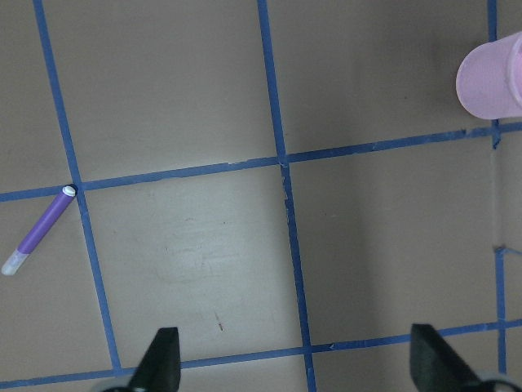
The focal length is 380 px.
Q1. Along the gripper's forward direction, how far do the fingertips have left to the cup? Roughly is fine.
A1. 8 in.

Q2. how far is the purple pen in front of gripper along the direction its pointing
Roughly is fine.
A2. 11 in.

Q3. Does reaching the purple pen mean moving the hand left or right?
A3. Left.

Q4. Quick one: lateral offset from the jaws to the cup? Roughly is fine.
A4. 8 in to the right.

